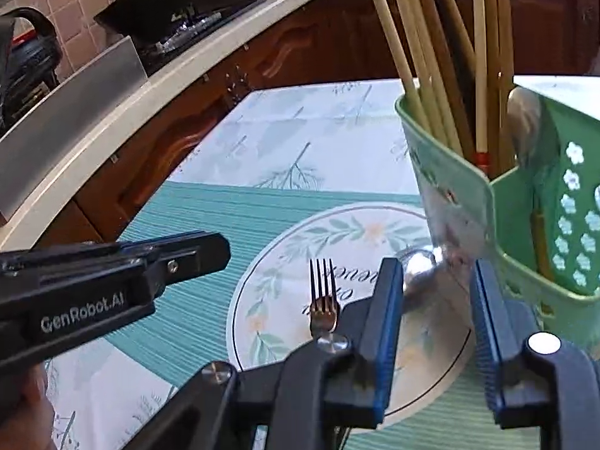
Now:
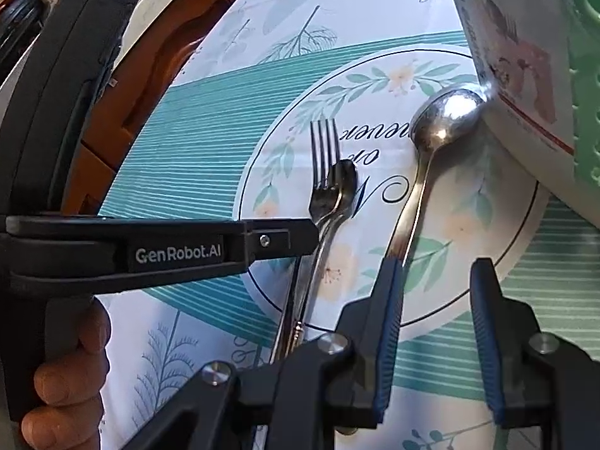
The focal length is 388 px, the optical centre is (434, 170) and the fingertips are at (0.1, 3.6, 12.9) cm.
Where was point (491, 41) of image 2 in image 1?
[442, 238]
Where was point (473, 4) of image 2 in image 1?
[432, 211]
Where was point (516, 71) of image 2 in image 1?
[457, 262]
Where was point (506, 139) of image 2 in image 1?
[450, 295]
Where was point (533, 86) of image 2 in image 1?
[467, 274]
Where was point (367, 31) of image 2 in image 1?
[350, 180]
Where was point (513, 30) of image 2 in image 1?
[456, 240]
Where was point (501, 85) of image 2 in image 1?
[448, 262]
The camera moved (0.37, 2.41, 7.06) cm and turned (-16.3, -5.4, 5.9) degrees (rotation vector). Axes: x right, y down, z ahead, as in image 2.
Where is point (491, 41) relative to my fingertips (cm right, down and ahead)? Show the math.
Match in image 1: (442, 238)
Lens distortion: too large to triangulate
Depth ≈ 14.0 cm
Right of the camera ≈ 2.1 cm
Down from the camera ≈ -4.9 cm
From the fingertips = (right, down, depth) - fingertips = (2.1, -4.9, 14.0) - (0.1, 3.6, 12.9) = (2.0, -8.5, 1.1) cm
Between the fingers? no
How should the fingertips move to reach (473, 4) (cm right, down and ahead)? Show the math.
Match in image 1: (432, 211)
Lens distortion: too large to triangulate
Depth ≈ 13.2 cm
Right of the camera ≈ 1.4 cm
Down from the camera ≈ -6.0 cm
From the fingertips = (right, down, depth) - fingertips = (1.4, -6.0, 13.2) - (0.1, 3.6, 12.9) = (1.3, -9.6, 0.3) cm
Between the fingers? no
